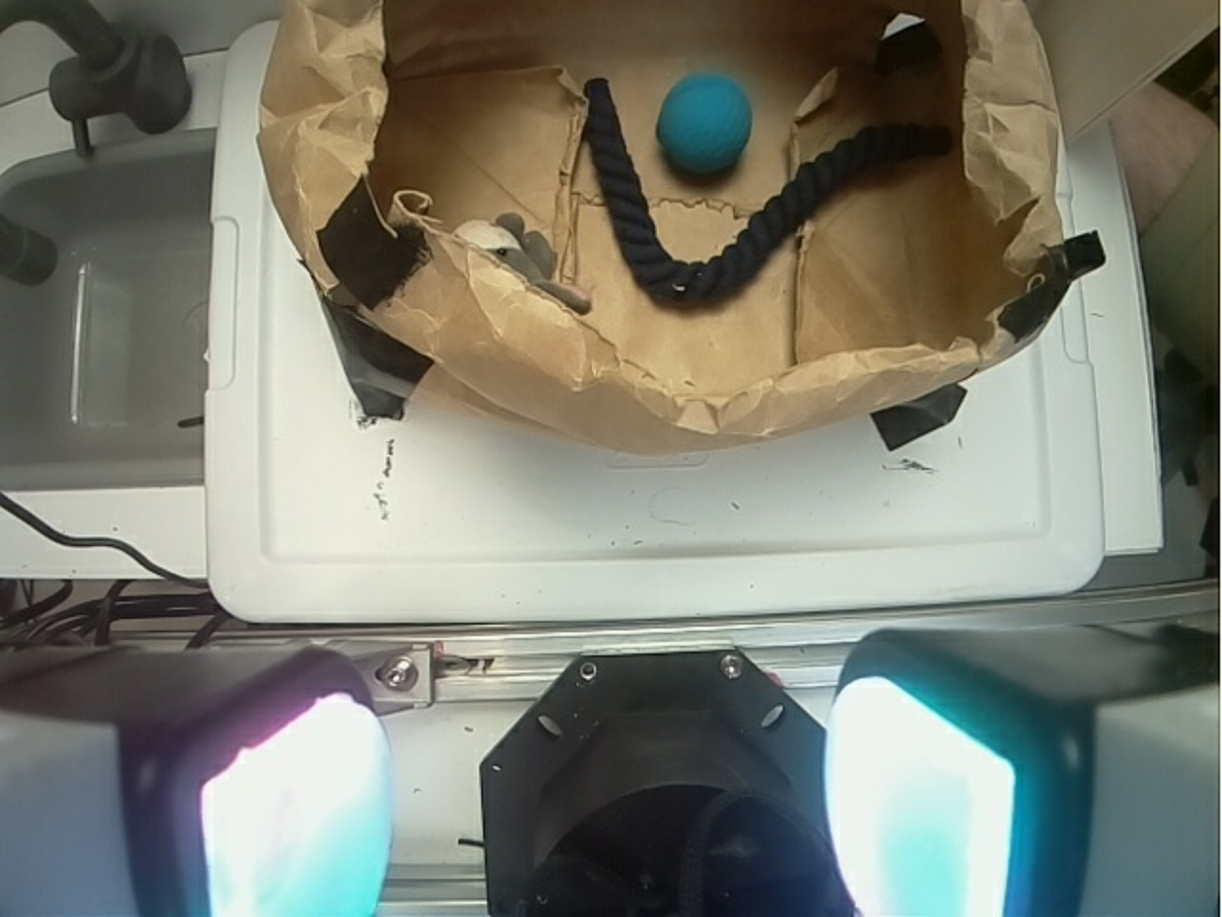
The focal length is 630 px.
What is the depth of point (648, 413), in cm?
15.7
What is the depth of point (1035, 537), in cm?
27.5
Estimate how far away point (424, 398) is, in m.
0.242
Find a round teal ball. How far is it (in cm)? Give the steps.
Position in the image: (707, 109)
Edge pixels: (704, 75), (704, 172)
Size in the image = 172 - 75 = 97 px
Real size ~ 3.9 cm
Distance from the camera = focal length * real size / size in the image = 630 * 3.9 / 97 = 25.3 cm
